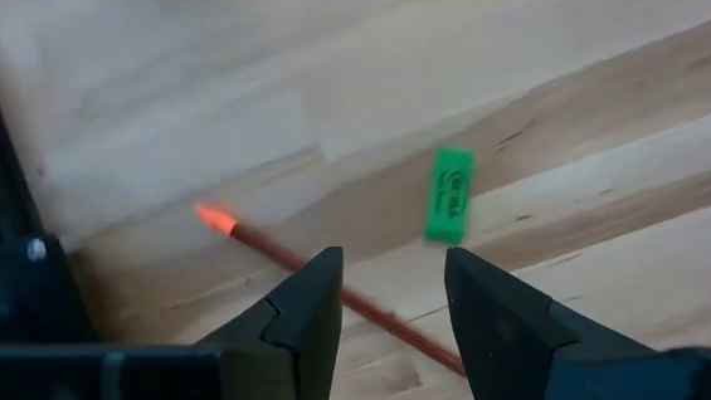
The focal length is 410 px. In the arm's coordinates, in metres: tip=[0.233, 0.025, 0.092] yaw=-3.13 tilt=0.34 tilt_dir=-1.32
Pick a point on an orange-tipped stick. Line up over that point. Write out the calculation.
Orange-tipped stick: at (217, 219)
Where the gripper would land: (401, 229)
Gap right in the picture: about -0.099 m
Gap up in the picture: about 0.006 m
Picture right, in the arm's axes = (cos(yaw), sin(yaw)) = (cos(-3.13), sin(-3.13)) = (-1.000, -0.012)
Picture up, in the arm's axes = (-sin(yaw), cos(yaw)) = (0.012, -1.000)
Move = gap right * picture right + gap up * picture up = -0.099 * (-1.000, -0.012) + 0.006 * (0.012, -1.000) = (0.099, -0.005) m
Goal = tip + move = (0.233, 0.025) + (0.099, -0.005) = (0.332, 0.020) m
Distance to move = sqrt(0.099^2 + (-0.005)^2) = 0.099 m
Lined up already (within 0.02 m)? 0.099 >= 0.02, so no
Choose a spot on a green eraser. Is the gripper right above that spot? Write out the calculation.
Green eraser: at (452, 180)
Where the gripper would land: (401, 229)
Gap right in the picture: about 0.026 m
Gap up in the picture: about 0.026 m
Picture right, in the arm's axes = (cos(yaw), sin(yaw)) = (cos(-3.13), sin(-3.13)) = (-1.000, -0.012)
Picture up, in the arm's axes = (-sin(yaw), cos(yaw)) = (0.012, -1.000)
Move = gap right * picture right + gap up * picture up = 0.026 * (-1.000, -0.012) + 0.026 * (0.012, -1.000) = (-0.026, -0.026) m
Goal = tip + move = (0.233, 0.025) + (-0.026, -0.026) = (0.207, -0.001) m
Distance to move = sqrt((-0.026)^2 + (-0.026)^2) = 0.037 m
Lined up (within 0.02 m)? 0.037 >= 0.02, so no
